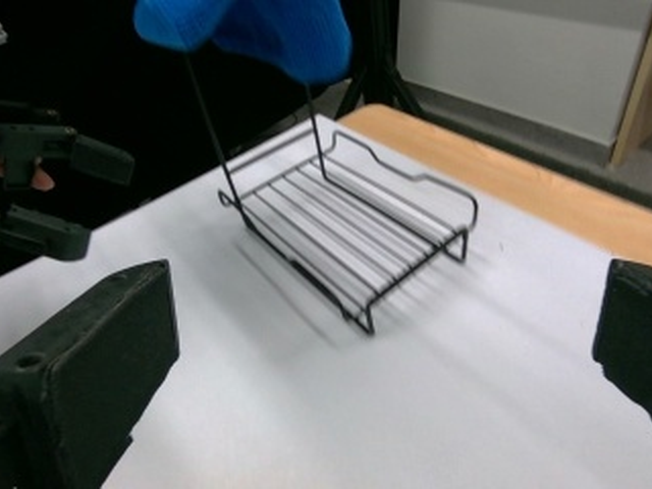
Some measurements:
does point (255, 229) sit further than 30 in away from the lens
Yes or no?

no

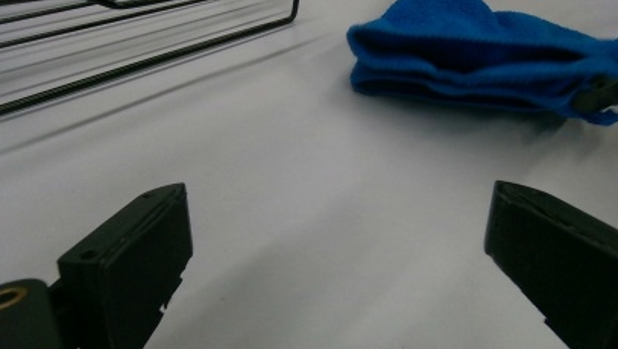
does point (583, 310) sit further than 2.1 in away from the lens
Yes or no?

yes

